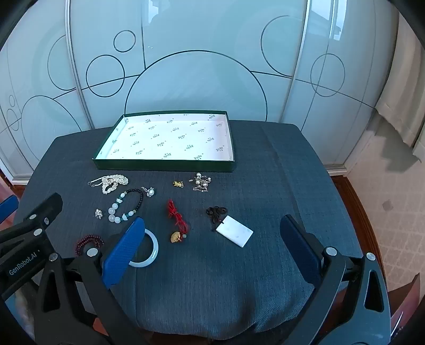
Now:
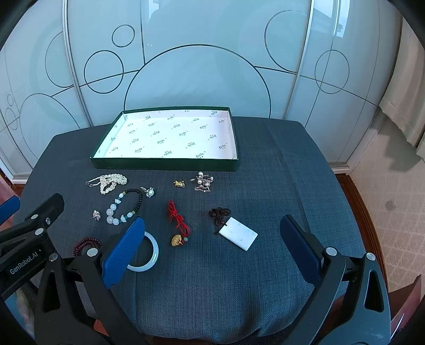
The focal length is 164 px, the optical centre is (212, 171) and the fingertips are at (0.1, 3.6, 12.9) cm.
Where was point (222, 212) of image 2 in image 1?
[219, 210]
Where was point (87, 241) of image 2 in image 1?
[89, 238]
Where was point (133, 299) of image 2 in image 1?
[133, 294]
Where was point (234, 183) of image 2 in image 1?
[231, 183]
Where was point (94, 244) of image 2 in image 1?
[96, 241]
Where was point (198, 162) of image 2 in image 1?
[196, 163]
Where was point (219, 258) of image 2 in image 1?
[216, 254]
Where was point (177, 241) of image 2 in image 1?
[176, 238]
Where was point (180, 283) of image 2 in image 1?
[179, 278]
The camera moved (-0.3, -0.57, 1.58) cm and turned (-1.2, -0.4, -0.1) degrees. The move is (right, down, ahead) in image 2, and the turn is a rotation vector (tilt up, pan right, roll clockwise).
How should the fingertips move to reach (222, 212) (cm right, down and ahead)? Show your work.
Same point in image 1: (219, 210)
Lens distortion: small
With the camera's turn undone = (219, 210) rotated by (1.2, 0.4, 0.1) degrees = (220, 206)
Shift in y = 206 - 212 = -6 px, too small to triangulate
Estimated depth: about 26.7 cm
Right of the camera = (x - centre x) * depth / focal length = (222 - 212) * 26.7 / 164 = 1.6 cm
Down from the camera = (y - centre y) * depth / focal length = (212 - 171) * 26.7 / 164 = 6.7 cm
Offset = (right, down, depth) - fingertips = (1.6, 6.7, 26.7) - (0.1, 3.6, 12.9) = (1.5, 3.1, 13.8) cm
Between the fingers? no
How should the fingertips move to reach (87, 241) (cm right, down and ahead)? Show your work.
Same point in image 1: (89, 238)
Lens distortion: too large to triangulate
Estimated depth: about 20.5 cm
Right of the camera: about -22.1 cm
Down from the camera: about 12.3 cm
Offset = (right, down, depth) - fingertips = (-22.1, 12.3, 20.5) - (0.1, 3.6, 12.9) = (-22.2, 8.7, 7.6) cm
Between the fingers? no
